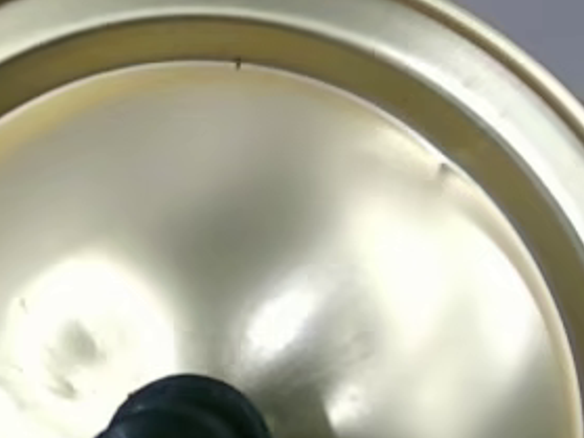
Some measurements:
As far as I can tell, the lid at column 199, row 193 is 16.6 centimeters from the camera.
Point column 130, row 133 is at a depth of 16.9 centimeters.
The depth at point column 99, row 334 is 16.1 centimeters.
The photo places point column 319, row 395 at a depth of 15.8 centimeters.
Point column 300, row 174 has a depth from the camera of 16.6 centimeters.
